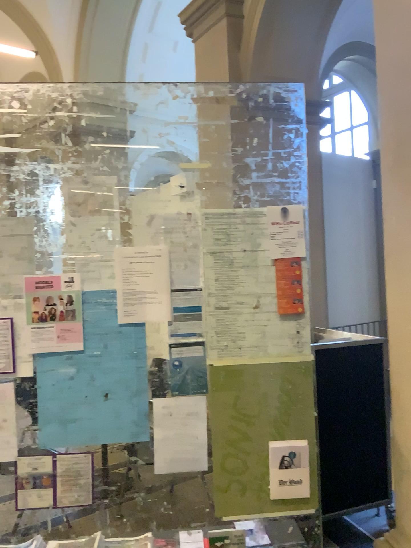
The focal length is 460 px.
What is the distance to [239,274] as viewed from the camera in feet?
6.04

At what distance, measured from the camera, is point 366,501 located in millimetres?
2766

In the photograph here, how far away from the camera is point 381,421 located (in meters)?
2.84

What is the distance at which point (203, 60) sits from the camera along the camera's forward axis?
15.1ft

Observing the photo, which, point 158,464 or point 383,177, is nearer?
point 158,464

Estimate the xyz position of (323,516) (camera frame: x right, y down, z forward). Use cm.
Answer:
(70, 146, 269)

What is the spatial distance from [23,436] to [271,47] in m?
3.71

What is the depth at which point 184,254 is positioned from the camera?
1.82 meters

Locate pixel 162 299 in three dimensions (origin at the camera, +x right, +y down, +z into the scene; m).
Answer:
(-0.16, 0.12, 1.78)

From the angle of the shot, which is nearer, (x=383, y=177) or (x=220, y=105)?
(x=220, y=105)

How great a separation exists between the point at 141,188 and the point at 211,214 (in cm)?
30

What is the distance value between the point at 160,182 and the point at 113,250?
0.33 m

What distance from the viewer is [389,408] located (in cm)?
232

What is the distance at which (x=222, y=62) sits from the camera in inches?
165

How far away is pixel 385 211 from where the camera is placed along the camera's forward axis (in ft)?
7.50

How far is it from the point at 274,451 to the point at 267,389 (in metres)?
0.24

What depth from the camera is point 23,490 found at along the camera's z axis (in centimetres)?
174

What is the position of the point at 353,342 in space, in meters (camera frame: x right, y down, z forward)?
(0.91, 0.46, 2.79)

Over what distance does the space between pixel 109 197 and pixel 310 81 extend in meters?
3.12

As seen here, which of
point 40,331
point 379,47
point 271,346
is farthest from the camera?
point 379,47

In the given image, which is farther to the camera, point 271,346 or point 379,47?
point 379,47

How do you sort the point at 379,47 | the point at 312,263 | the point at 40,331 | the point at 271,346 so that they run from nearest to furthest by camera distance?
the point at 40,331 → the point at 271,346 → the point at 379,47 → the point at 312,263

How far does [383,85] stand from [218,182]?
1.07 metres
